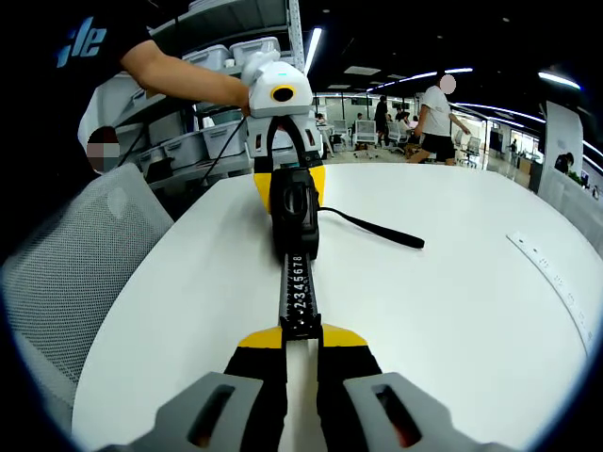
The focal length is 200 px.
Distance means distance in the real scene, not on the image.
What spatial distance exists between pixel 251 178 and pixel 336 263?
0.41m

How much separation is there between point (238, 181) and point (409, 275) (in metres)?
0.47

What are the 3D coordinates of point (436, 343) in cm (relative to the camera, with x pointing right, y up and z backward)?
(9.8, -8.2, -10.7)

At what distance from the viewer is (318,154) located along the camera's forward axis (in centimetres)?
23.6

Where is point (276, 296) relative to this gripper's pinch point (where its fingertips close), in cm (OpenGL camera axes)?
(-2.9, 0.6, -4.3)

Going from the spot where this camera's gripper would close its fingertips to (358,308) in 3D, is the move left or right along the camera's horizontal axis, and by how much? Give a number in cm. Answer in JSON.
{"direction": "right", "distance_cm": 3.9}

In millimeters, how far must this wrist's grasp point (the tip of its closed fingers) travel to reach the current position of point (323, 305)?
32

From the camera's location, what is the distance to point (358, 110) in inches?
201.73

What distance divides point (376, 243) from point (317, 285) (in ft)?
0.30

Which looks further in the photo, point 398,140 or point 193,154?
point 398,140

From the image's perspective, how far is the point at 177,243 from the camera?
26.0cm

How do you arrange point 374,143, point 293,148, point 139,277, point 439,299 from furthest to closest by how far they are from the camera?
1. point 374,143
2. point 293,148
3. point 139,277
4. point 439,299

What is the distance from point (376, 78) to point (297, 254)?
6537 mm

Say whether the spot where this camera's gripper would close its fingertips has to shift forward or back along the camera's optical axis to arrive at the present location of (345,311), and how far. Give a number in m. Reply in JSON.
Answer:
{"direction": "forward", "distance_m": 0.023}

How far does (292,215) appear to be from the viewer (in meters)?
0.17

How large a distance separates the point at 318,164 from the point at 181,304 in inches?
8.72

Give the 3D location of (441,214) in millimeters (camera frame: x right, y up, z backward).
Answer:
(221, 32, -267)

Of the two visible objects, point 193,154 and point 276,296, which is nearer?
point 276,296

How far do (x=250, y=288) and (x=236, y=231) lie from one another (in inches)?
4.79

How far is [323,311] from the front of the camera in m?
0.15

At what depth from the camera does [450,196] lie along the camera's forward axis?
0.33 meters

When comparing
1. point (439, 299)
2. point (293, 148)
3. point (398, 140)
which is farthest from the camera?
point (398, 140)

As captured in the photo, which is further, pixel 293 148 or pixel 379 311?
pixel 293 148

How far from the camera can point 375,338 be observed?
0.12 meters

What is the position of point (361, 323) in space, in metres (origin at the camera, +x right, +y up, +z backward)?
(0.043, -0.068, -0.136)

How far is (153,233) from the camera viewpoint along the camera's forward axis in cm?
29.0

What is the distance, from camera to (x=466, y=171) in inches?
20.50
